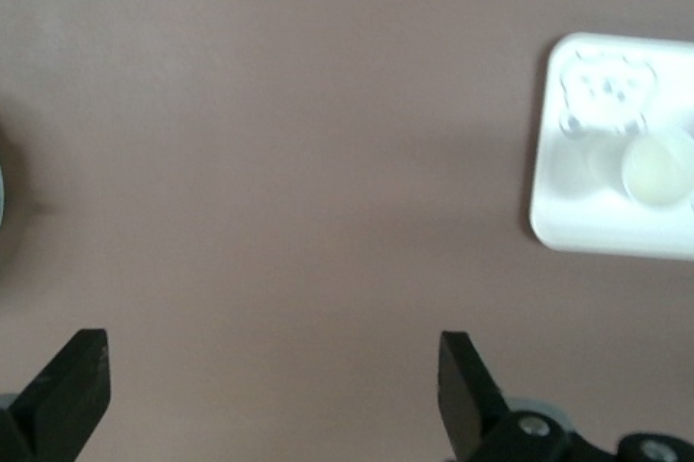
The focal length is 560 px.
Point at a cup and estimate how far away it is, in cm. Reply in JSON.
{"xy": [661, 167], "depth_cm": 53.5}
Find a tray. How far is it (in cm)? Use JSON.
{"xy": [594, 222], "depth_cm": 59.8}
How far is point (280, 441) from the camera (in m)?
0.61
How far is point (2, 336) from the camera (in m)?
0.60
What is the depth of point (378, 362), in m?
0.61
